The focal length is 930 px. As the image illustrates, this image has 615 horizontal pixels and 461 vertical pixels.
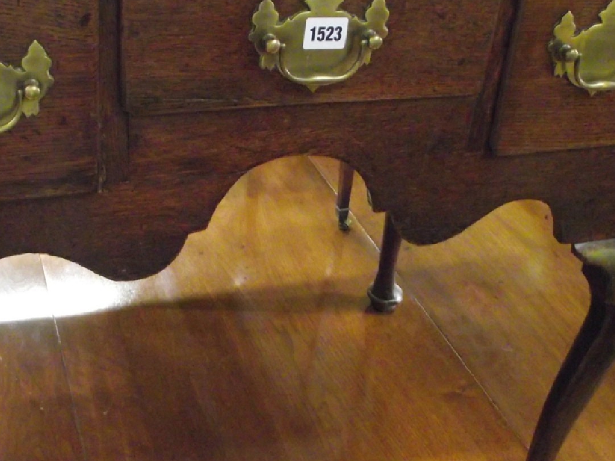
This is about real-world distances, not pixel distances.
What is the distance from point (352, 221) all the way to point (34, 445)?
2.25 ft

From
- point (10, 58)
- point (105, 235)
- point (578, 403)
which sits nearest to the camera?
point (10, 58)

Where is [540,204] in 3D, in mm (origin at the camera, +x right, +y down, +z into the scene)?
(403, -46, 1677)

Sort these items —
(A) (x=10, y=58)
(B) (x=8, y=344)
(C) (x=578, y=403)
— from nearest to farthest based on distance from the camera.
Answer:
(A) (x=10, y=58)
(C) (x=578, y=403)
(B) (x=8, y=344)

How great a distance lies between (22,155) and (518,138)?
0.39m

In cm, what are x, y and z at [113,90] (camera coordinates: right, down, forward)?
(-13, -10, 63)

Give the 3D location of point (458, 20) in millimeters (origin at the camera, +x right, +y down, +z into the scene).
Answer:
(108, -151, 687)

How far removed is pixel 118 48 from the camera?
0.61 meters

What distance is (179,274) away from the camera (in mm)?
1379

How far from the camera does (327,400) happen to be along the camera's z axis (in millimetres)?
1166

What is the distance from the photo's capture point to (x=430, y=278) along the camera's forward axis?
1.43 m

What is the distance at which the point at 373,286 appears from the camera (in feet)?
4.42

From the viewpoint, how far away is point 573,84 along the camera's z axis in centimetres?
74

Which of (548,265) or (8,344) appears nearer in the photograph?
(8,344)

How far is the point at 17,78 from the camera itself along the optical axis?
58cm

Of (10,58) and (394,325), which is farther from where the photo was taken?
(394,325)

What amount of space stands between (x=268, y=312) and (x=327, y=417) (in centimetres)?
22

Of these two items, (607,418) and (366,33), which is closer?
(366,33)

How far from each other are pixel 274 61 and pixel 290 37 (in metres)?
0.02

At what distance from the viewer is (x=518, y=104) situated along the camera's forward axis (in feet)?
2.44

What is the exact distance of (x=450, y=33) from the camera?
69 centimetres

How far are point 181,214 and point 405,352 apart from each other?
0.63 meters

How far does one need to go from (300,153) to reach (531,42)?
191 millimetres
